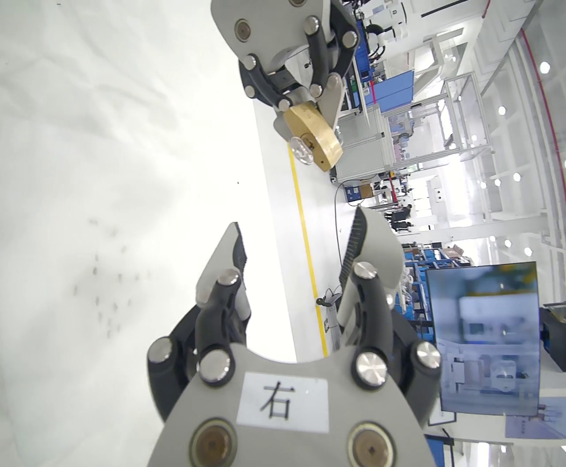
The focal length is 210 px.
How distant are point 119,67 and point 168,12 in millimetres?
159

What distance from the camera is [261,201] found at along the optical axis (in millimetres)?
449

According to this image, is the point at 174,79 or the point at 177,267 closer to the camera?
the point at 177,267

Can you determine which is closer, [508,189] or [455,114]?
[455,114]

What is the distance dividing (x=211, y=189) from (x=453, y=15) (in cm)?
794.6

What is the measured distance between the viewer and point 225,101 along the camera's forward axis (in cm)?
39.3

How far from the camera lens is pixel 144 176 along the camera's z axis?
252 millimetres

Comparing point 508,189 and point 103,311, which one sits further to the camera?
point 508,189

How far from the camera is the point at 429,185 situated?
5957mm

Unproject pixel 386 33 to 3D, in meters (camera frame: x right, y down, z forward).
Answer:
(1.515, -2.903, 3.016)

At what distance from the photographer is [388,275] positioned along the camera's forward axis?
0.281 ft

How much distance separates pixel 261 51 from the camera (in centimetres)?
12.5

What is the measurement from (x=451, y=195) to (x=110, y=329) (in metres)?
7.375

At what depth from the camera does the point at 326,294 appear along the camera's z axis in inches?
92.59

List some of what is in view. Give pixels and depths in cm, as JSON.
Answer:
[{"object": "white label", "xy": [283, 400], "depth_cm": 5.3}, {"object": "grey base plate", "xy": [212, 407], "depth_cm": 5.1}]

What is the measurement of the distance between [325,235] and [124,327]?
8.227ft

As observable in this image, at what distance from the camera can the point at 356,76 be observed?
238.1cm

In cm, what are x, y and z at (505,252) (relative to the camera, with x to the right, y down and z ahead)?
(564.3, 74.2, 511.7)
